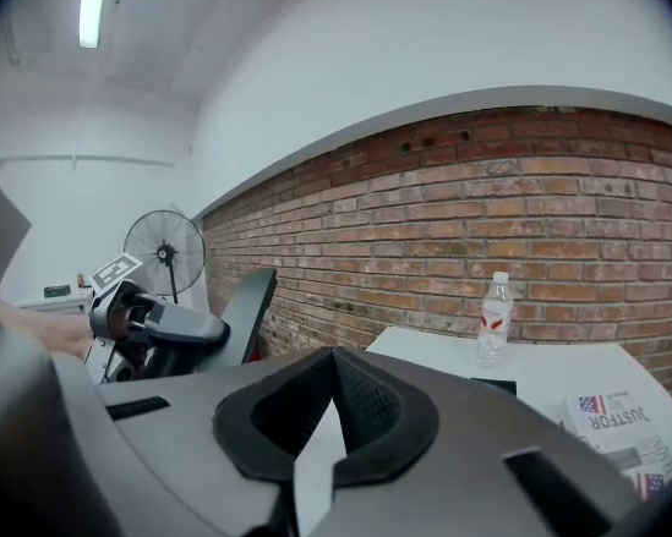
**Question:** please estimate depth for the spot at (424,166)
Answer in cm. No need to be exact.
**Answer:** about 52 centimetres

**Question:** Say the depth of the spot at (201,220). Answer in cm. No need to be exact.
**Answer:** about 196 centimetres

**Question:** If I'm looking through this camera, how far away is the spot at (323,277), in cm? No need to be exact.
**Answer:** about 83 centimetres

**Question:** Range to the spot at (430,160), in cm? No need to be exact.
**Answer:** about 50 centimetres

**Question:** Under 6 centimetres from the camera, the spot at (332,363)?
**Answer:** no

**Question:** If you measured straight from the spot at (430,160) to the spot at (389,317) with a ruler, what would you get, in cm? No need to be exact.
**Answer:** about 56 centimetres

